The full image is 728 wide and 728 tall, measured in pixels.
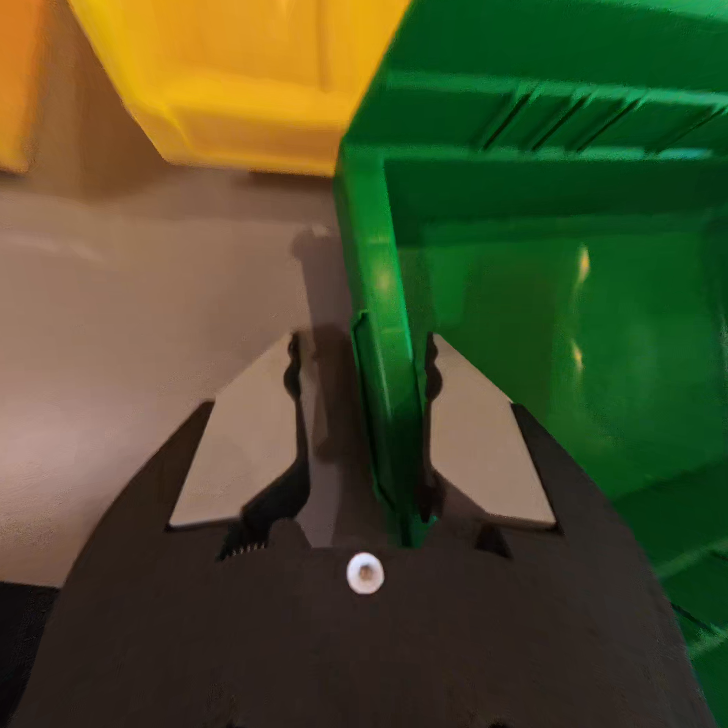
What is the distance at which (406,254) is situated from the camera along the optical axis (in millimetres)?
165

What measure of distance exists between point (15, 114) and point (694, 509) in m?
0.39

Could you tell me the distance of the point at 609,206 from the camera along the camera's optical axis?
189mm

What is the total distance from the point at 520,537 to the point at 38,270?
196 millimetres

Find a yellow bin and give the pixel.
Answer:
[244, 79]

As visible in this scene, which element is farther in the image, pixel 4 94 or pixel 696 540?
pixel 696 540

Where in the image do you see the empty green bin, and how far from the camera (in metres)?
(551, 275), 0.189 metres

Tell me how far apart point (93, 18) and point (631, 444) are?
308 millimetres

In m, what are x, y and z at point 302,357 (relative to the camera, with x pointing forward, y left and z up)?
(0.155, 0.031, 0.003)

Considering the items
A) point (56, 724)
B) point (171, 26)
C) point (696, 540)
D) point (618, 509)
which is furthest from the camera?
point (618, 509)

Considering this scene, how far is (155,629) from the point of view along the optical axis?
43mm

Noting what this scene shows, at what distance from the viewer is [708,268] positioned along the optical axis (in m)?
0.22

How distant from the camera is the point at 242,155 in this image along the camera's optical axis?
0.12m

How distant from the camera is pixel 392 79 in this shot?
0.09m

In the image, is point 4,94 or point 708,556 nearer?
point 4,94

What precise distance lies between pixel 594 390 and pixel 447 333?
10.9 centimetres

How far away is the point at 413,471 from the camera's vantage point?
11.3 cm

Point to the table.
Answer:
(138, 315)

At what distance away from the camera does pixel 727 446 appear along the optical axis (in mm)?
223

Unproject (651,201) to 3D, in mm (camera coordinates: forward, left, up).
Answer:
(193, -182, 103)
